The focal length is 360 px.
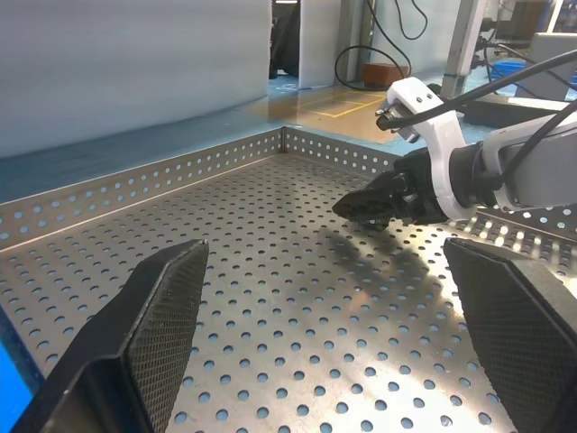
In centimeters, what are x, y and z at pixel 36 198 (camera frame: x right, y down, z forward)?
(-23.6, -2.0, 32.4)

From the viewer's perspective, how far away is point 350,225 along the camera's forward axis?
371 mm

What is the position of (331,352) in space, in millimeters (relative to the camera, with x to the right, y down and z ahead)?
(27, 85, 225)

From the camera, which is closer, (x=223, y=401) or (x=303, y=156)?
(x=223, y=401)

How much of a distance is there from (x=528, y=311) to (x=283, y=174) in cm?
43.7

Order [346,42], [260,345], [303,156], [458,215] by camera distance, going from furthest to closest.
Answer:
[346,42]
[303,156]
[458,215]
[260,345]

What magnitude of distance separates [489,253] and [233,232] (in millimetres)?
295

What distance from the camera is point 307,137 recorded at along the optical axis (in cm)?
53.6

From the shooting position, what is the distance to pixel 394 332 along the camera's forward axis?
0.239m

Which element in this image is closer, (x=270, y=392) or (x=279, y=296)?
(x=270, y=392)

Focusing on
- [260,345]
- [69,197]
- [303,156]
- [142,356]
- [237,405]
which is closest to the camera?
[142,356]

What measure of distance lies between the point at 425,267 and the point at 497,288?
9.37 inches

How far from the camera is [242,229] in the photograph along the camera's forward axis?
36.5 cm

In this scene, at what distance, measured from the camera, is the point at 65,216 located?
0.351m

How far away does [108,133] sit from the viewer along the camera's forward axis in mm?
607

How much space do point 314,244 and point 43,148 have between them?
0.467 m

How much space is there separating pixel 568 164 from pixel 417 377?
16.6 cm

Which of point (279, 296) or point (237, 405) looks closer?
point (237, 405)

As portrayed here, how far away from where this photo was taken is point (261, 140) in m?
0.534

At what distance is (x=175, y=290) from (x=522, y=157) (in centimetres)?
25.0

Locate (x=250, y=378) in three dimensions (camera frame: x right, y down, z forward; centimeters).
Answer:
(-2.3, 9.5, 20.9)

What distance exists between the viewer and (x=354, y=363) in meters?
0.217

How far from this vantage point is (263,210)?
40.0 centimetres
